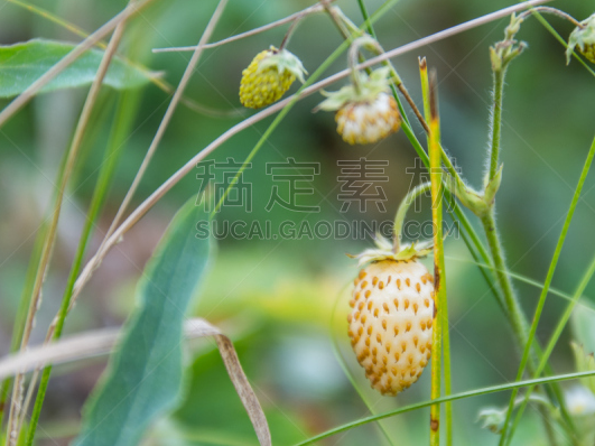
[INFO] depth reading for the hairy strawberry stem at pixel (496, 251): 3.8 inches.
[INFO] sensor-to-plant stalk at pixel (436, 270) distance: 3.5 inches.
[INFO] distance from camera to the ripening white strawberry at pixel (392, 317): 3.6 inches.
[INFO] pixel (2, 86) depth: 4.0 inches.
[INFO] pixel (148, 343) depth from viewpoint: 3.0 inches.
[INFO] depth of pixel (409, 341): 3.6 inches.
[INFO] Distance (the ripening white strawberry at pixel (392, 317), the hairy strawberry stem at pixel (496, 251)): 0.6 inches.
